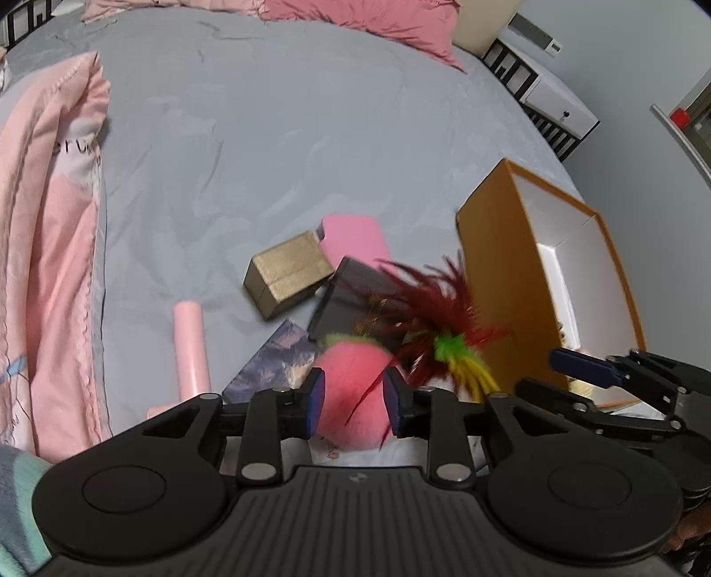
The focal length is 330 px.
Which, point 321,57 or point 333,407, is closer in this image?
point 333,407

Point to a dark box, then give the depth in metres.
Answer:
[350, 292], 0.245 metres

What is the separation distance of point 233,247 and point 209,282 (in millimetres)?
41

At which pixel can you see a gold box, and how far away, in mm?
[289, 275], 234 mm

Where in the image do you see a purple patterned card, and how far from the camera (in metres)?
(276, 360), 0.232 metres

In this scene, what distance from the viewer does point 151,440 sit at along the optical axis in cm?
6.3

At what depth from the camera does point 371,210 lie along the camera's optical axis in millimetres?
356

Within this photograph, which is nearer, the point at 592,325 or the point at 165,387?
the point at 165,387

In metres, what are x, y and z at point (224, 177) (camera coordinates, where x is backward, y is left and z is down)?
(-0.303, 0.145, -0.127)

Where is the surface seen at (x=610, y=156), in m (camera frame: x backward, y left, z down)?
(-0.930, -0.955, -0.564)

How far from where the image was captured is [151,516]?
0.134 feet

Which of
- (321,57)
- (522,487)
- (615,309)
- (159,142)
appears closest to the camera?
(522,487)

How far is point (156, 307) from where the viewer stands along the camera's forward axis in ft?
0.750

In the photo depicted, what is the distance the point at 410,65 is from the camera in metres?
0.607

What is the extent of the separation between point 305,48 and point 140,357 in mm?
599

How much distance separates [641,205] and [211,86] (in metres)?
1.354

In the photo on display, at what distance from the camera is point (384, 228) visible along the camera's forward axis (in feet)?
1.150

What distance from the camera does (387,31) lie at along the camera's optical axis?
25.70 inches

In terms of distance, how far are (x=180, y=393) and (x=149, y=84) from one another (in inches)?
17.02

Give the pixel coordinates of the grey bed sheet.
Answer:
(266, 132)

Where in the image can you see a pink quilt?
[53, 221]

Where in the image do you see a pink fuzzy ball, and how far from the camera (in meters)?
(350, 399), 0.209 meters

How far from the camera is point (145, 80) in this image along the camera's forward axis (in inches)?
12.68
